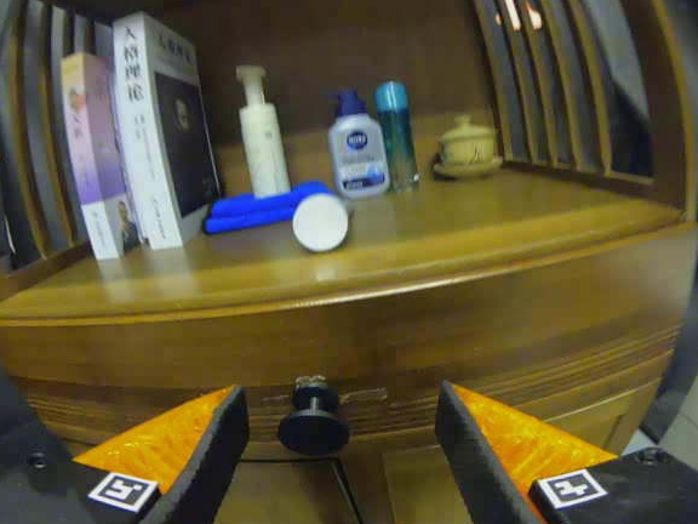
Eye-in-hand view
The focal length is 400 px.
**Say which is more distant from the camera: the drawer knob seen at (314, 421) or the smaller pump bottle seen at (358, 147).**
The smaller pump bottle.

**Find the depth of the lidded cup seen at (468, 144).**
0.432 metres.

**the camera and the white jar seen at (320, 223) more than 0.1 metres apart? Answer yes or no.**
Yes.

